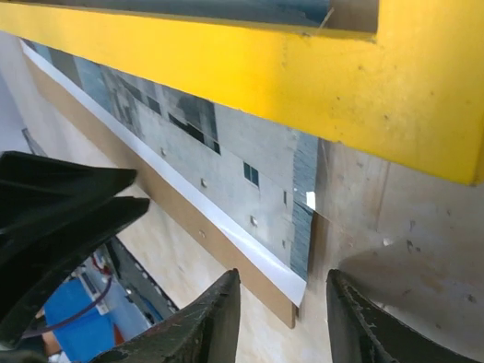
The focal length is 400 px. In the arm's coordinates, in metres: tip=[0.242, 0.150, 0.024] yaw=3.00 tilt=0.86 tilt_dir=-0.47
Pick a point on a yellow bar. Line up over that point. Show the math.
Yellow bar: at (418, 91)
Spot straight below the gripper: (305, 266)
Error right in the picture ≈ 0.049 m
Error up in the picture ≈ 0.084 m
Picture right, in the arm's axes = (cos(yaw), sin(yaw)) = (cos(3.00), sin(3.00)) = (-0.990, 0.141)
Picture up, in the arm's axes = (-sin(yaw), cos(yaw)) = (-0.141, -0.990)
Move = error right · picture right + error up · picture up = 0.049 · (-0.990, 0.141) + 0.084 · (-0.141, -0.990) = (-0.060, -0.076) m
Goal = tip + move = (0.242, 0.150) + (-0.060, -0.076) = (0.182, 0.074) m
Length of the move = √((-0.060)² + (-0.076)²) = 0.097 m
Lined up to begin with (within 0.02 m)? 0.097 ≥ 0.02, so no
